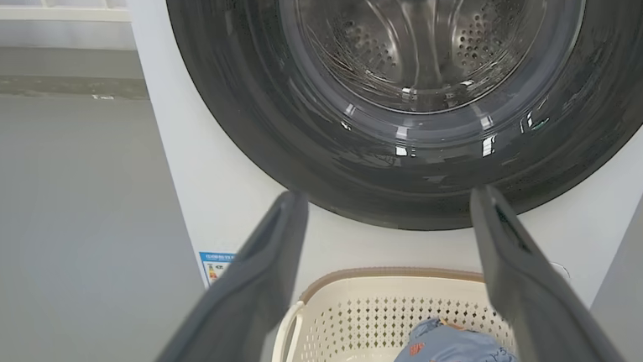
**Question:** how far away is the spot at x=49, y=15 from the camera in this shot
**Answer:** 1.282 m

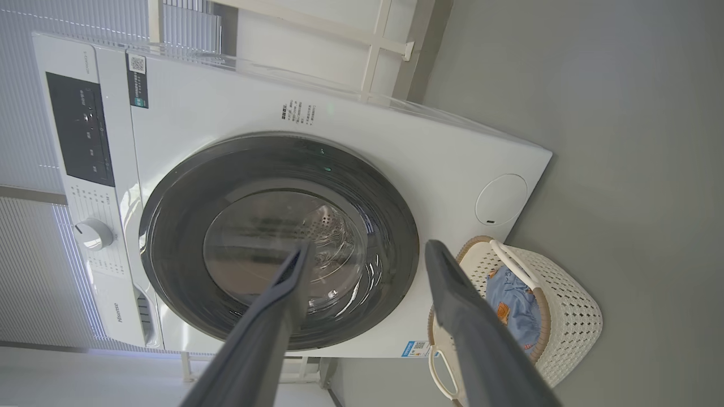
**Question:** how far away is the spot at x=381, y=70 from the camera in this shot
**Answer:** 1.210 m

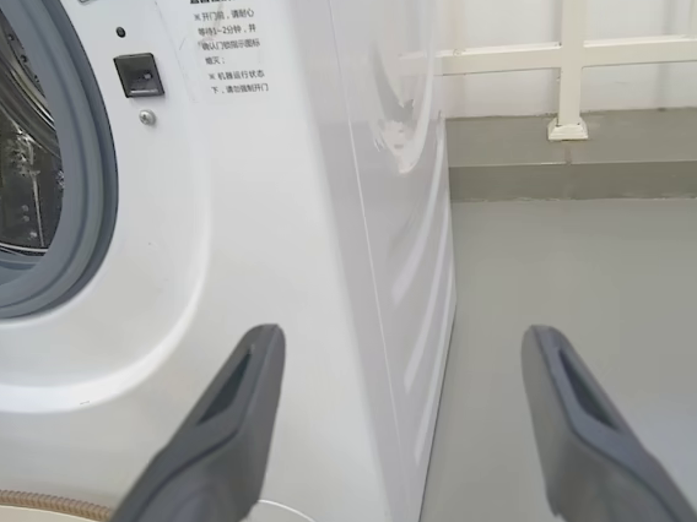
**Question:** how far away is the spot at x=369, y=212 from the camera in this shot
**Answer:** 0.384 m

